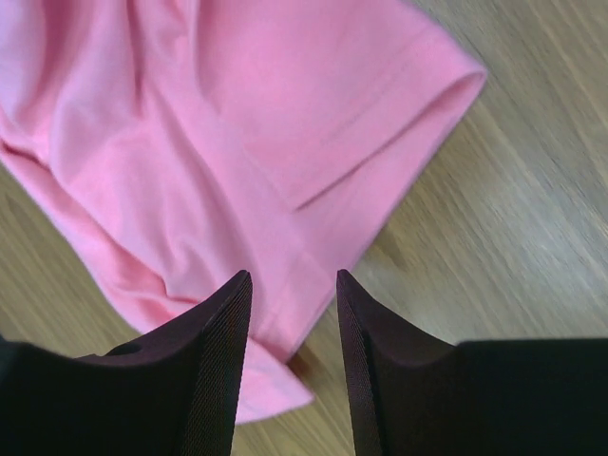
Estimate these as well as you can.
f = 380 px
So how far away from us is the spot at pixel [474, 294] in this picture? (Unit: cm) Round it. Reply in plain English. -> Looks like 17 centimetres.
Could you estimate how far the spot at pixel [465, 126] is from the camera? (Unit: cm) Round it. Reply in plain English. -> 15 centimetres from the camera.
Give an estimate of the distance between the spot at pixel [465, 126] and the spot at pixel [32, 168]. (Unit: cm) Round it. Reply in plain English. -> Roughly 25 centimetres in a straight line.
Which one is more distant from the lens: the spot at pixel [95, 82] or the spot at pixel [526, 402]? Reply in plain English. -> The spot at pixel [95, 82] sits farther back.
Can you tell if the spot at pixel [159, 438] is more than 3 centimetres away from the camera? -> Yes
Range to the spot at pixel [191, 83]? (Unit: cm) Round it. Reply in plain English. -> The spot at pixel [191, 83] sits about 19 centimetres away.
